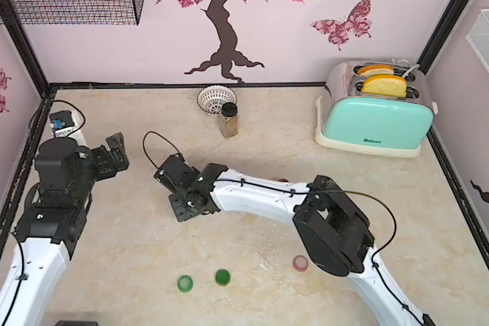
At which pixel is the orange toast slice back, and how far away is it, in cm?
(371, 69), 98.5 cm
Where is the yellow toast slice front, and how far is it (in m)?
(390, 86), 0.953 m
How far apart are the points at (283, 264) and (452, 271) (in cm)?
37.4
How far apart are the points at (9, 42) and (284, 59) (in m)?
0.807
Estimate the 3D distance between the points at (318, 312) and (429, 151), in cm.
56.2
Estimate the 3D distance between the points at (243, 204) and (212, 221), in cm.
31.2
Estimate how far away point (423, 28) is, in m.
1.126
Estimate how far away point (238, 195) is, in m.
0.651
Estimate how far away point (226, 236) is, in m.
0.920
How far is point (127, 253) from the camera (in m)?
0.898
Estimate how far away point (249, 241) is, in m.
0.916
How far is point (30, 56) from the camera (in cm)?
114.0
